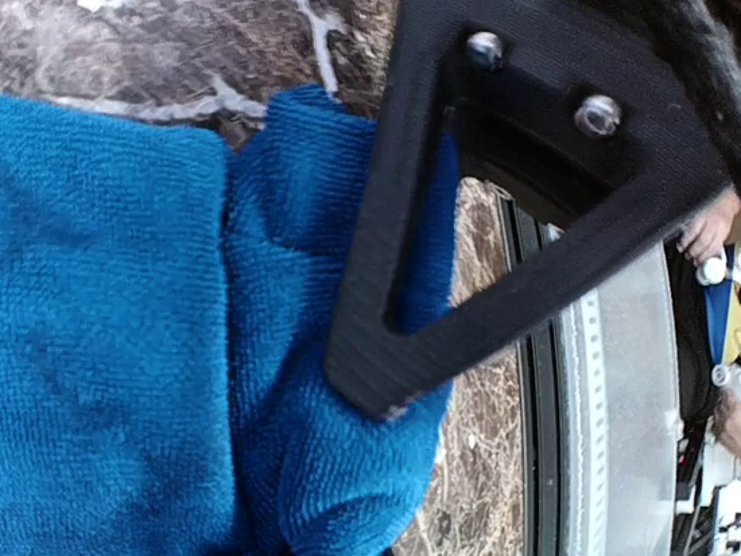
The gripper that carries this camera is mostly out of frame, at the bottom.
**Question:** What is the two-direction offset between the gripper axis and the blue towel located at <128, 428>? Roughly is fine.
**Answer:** left: 0.04 metres and up: 0.03 metres

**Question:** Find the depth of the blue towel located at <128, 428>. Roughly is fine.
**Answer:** 0.08 metres

